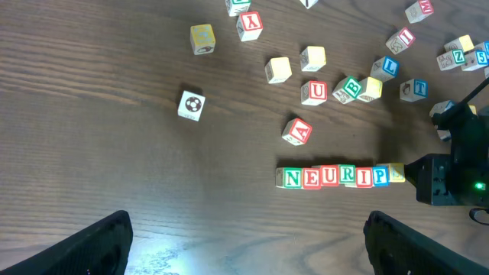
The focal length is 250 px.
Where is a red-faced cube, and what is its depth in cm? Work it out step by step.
Location: (315, 88)
Edges: (301, 93), (326, 93)
Size in the image = 326 - 301 = 25 px
Physical size ≈ 3.9 cm
Depth = focal length × physical size / size in the image = 250 × 3.9 / 25 = 39.0 cm
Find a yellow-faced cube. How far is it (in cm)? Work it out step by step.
Location: (202, 39)
Edges: (191, 41), (214, 37)
Size in the image = √((214 - 191)² + (41 - 37)²) = 23 px
Physical size ≈ 3.3 cm
Depth = focal length × physical size / size in the image = 250 × 3.3 / 23 = 35.9 cm
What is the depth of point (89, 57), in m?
0.339
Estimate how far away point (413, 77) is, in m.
0.480
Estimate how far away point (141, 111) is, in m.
0.347
